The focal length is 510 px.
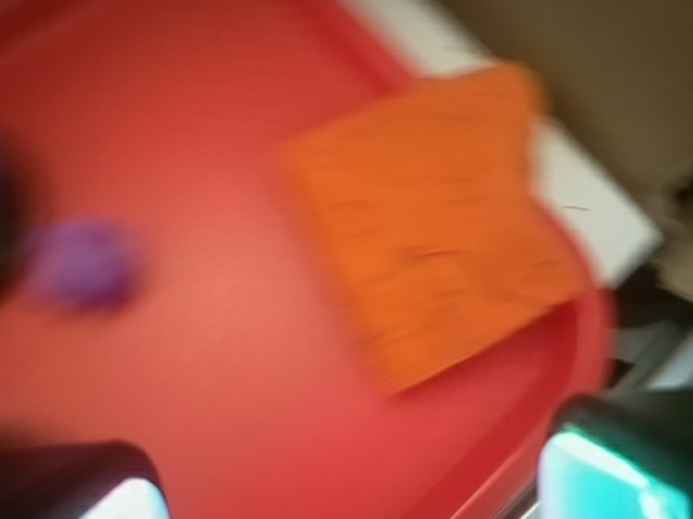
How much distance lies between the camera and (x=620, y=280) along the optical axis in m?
0.222

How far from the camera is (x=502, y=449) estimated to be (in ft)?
0.564

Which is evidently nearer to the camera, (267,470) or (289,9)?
(267,470)

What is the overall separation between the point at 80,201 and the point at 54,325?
0.051 m

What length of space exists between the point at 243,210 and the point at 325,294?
48mm

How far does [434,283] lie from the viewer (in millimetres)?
180

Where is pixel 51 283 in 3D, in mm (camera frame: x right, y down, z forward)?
(-103, 8, 174)

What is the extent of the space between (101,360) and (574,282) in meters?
0.174

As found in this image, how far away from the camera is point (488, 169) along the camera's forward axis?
191mm

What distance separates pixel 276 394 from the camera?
0.600 feet

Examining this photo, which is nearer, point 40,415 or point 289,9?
point 40,415

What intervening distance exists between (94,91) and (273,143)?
8.2 cm

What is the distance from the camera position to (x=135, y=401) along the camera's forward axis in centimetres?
17.9

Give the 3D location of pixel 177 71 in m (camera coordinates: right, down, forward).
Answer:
(-0.075, -0.083, 0.226)

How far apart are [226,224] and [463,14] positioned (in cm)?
16.3

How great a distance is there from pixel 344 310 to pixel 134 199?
9.5 cm

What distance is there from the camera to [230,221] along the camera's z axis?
0.670 feet

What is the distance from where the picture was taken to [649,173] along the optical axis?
0.742 feet

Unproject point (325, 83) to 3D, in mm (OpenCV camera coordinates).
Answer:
(-9, -78, 227)

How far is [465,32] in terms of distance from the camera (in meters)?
0.261
